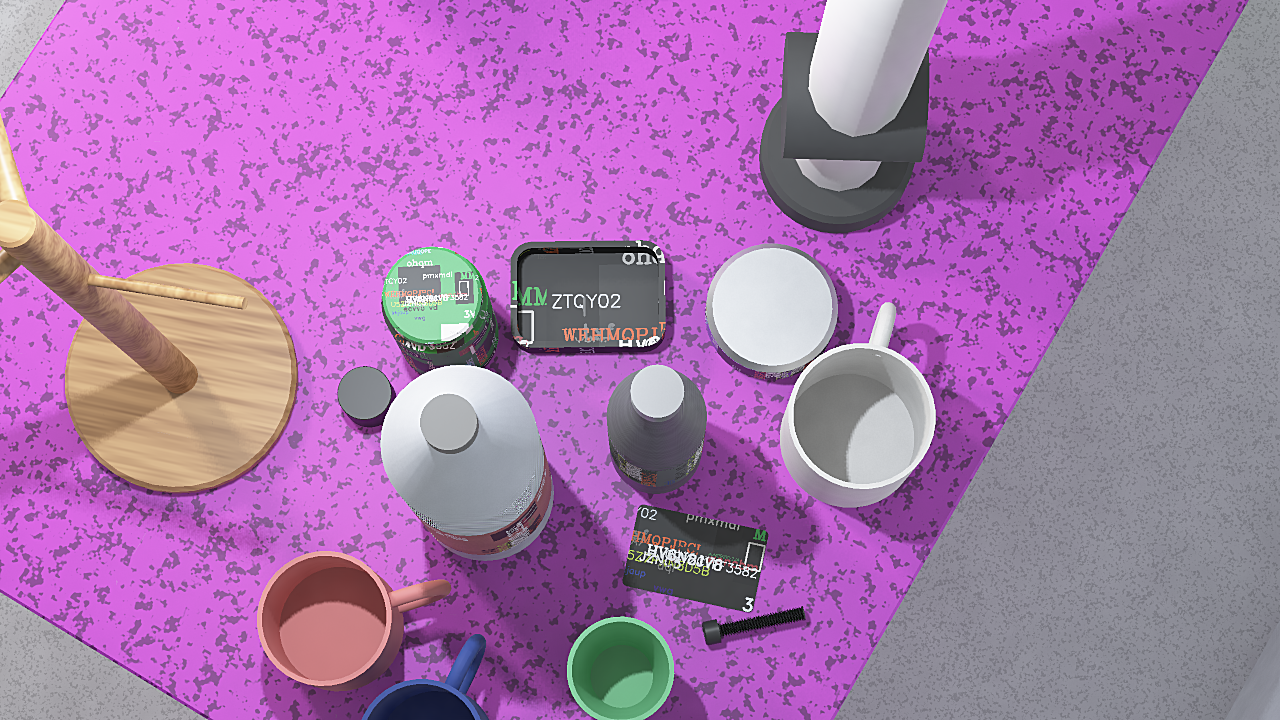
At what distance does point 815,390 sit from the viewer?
5.329ft

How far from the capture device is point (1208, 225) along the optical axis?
2346 millimetres

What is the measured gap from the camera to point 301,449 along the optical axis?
1623mm

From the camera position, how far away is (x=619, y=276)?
5.377 feet

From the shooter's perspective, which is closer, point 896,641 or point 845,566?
point 845,566

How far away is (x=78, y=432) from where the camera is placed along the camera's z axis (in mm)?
1613

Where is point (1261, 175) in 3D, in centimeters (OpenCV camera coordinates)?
(58.6, -17.4, 235.4)

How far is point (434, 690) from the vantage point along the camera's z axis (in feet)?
5.186

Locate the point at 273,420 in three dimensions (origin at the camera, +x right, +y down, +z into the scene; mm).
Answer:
(-237, 39, 1612)

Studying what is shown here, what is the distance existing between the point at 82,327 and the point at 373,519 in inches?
8.95

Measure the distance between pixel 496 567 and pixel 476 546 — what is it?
94mm

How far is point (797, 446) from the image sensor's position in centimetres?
152.2

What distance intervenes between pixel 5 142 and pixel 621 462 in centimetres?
46.9

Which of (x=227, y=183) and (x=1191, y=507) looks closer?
(x=227, y=183)

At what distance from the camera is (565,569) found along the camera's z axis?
1.609 meters

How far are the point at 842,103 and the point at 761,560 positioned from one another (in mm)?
339

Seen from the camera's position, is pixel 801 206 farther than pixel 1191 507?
No
